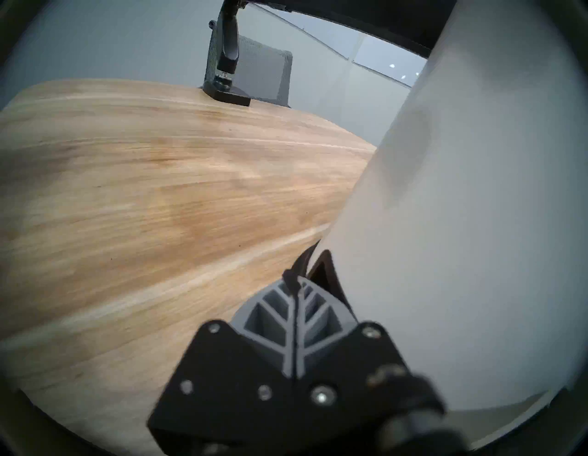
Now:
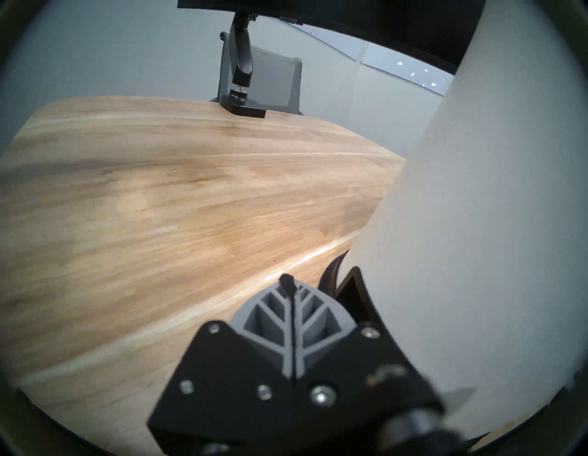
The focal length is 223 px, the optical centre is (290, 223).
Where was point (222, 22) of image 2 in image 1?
[214, 13]
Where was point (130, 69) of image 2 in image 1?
[118, 57]
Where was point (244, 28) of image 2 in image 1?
[232, 15]
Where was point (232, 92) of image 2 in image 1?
[216, 78]
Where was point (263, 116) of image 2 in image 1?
[247, 104]
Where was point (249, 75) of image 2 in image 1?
[235, 61]
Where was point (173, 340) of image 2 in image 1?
[109, 328]
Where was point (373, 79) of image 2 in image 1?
[364, 79]
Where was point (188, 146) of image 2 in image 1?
[161, 127]
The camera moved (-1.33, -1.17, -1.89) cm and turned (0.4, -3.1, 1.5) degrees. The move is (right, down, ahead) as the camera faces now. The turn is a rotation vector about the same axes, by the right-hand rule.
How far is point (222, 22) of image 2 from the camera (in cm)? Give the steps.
In image 1: (214, 13)
Lens distortion: too large to triangulate
Estimated depth ~ 130.3 cm
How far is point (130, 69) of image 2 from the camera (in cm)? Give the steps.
In image 1: (118, 57)
Lens distortion: too large to triangulate
Estimated depth ~ 116.0 cm
